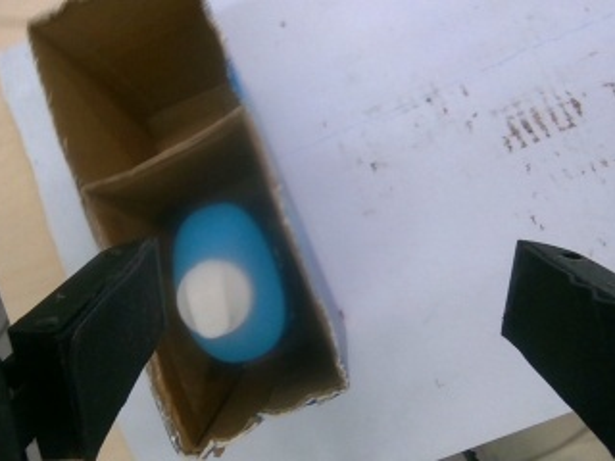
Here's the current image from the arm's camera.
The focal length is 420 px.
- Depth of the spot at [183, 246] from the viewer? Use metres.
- The spot at [183, 246] sits about 0.207m away.
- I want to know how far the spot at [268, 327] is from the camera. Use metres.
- Estimated at 0.201m.
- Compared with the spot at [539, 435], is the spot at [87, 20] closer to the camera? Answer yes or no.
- Yes
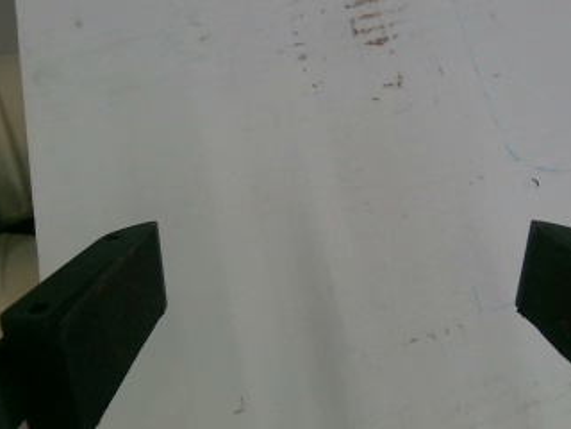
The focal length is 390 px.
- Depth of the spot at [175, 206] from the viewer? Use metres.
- The spot at [175, 206] sits about 0.238m away.
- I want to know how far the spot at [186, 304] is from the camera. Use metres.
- Estimated at 0.223m.
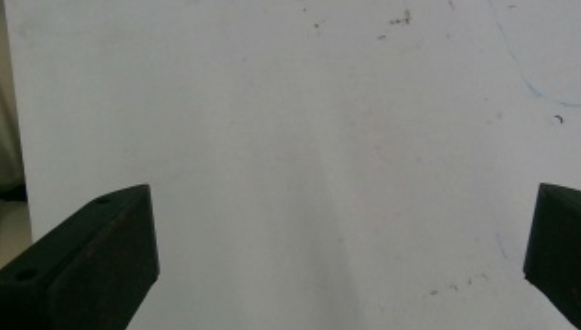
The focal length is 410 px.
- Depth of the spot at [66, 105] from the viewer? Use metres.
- The spot at [66, 105] sits about 0.243m away.
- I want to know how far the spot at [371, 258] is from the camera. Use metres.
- Estimated at 0.214m.
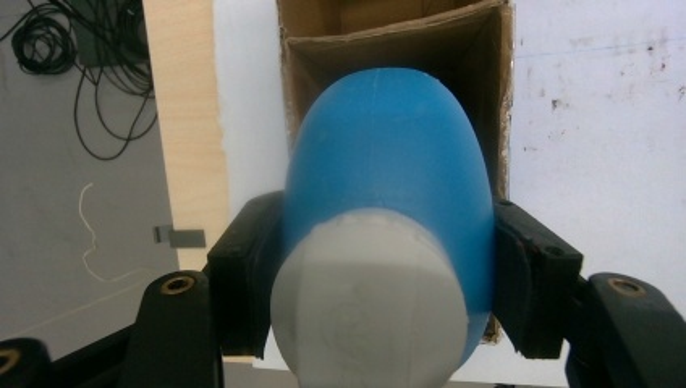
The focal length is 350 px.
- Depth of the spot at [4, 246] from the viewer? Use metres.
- The spot at [4, 246] sits about 1.348m away.
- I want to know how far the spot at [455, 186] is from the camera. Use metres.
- Estimated at 0.077m.
